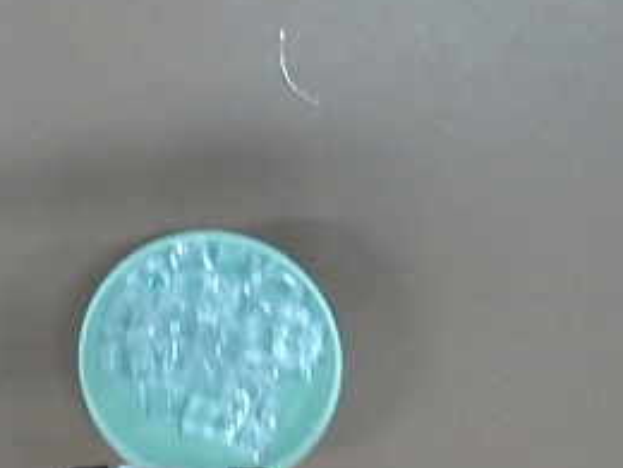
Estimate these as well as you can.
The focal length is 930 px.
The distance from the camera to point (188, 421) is 49 centimetres.
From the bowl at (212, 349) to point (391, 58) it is 18 centimetres.
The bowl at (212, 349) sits 49 centimetres from the camera.
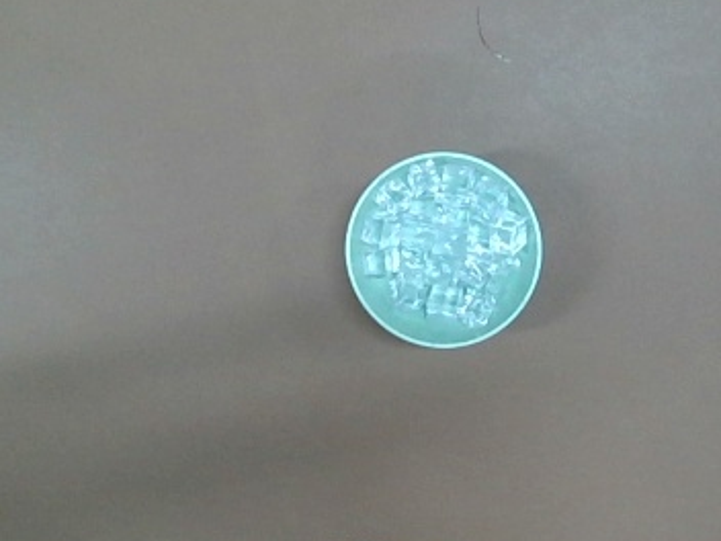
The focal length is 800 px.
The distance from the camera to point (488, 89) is 57 centimetres.
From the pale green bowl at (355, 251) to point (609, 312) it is 19 centimetres.
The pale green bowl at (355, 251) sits 55 centimetres from the camera.
